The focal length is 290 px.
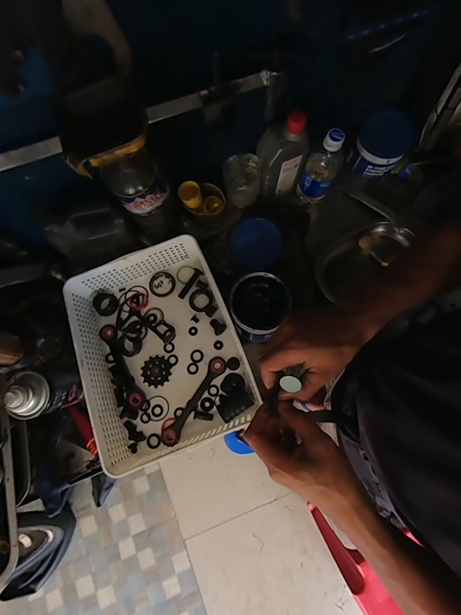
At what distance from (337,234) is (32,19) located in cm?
53.5

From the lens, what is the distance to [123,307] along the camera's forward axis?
558 mm

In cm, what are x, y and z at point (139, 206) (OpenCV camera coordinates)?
(-12.9, -14.4, 41.3)

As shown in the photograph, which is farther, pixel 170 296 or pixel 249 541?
pixel 249 541

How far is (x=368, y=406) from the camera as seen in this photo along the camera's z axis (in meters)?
0.41

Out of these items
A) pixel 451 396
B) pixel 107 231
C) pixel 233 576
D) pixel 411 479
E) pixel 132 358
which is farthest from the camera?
pixel 233 576

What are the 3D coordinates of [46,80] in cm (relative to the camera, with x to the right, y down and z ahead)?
(-19.0, -23.5, 30.1)

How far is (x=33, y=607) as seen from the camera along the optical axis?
119.5 centimetres

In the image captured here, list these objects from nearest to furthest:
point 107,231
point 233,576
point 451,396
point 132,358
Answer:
point 451,396 → point 107,231 → point 132,358 → point 233,576

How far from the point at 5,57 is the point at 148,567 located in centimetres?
161.7

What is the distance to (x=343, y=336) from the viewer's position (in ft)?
1.06

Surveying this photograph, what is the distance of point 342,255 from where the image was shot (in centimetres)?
58.8

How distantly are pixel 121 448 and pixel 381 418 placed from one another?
0.39 meters

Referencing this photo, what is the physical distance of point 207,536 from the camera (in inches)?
48.04

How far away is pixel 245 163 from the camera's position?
1.838 feet

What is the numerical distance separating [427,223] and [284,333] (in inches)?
17.49

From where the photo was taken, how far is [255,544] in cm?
117.5

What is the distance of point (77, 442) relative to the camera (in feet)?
1.69

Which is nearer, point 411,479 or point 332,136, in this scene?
point 411,479

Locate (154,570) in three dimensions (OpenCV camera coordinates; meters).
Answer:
(-0.317, 1.093, 1.207)

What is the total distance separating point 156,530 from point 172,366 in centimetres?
112.5

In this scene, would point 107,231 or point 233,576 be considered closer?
point 107,231

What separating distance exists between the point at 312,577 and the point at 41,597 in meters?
1.11
